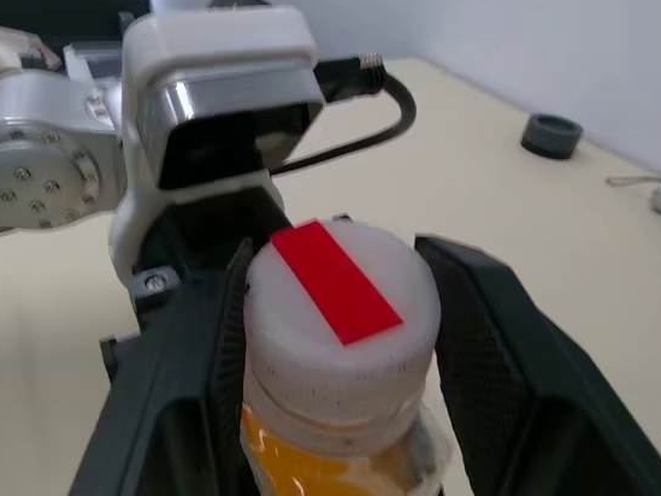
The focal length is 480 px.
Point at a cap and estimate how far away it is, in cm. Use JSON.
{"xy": [338, 308], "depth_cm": 8.8}
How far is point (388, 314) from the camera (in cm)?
8.6
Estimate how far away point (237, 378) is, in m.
0.078
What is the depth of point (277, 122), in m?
0.128
